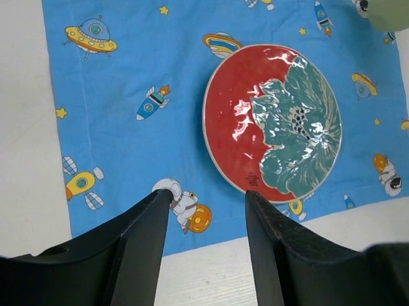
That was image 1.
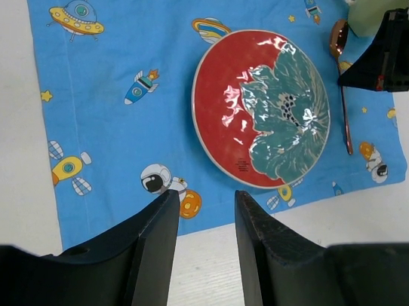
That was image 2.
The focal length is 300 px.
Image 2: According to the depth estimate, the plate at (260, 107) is 0.407m from the camera.
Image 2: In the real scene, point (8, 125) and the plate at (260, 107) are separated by 0.296m, point to point.
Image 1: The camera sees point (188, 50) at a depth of 0.386m.
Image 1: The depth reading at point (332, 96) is 0.427m.
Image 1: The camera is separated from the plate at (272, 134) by 0.404m.
